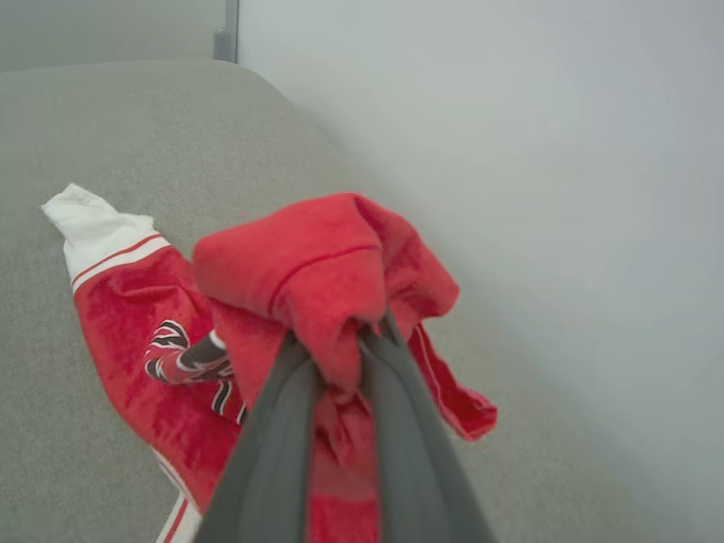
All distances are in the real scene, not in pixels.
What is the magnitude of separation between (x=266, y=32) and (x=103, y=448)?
0.889 m

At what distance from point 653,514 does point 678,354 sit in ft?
0.806

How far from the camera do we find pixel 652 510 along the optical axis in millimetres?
487

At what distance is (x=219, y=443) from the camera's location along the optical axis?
0.219 meters

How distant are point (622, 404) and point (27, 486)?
0.599m

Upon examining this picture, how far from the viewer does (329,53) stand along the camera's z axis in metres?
0.683

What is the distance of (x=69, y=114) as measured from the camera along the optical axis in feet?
1.292

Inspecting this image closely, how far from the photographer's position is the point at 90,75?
45.8 cm

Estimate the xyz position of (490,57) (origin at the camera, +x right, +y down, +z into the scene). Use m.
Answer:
(0.161, -0.268, 0.462)

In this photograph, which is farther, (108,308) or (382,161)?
(382,161)

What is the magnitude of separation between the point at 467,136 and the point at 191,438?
490mm

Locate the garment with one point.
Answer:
[311, 256]

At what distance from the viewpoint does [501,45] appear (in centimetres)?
44.8

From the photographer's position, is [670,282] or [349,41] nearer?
[670,282]

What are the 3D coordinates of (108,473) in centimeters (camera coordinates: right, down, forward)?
(-15.7, 12.5, 21.5)

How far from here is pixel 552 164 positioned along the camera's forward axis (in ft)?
1.470

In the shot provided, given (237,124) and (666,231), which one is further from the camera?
(237,124)

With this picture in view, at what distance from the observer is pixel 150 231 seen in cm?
28.7
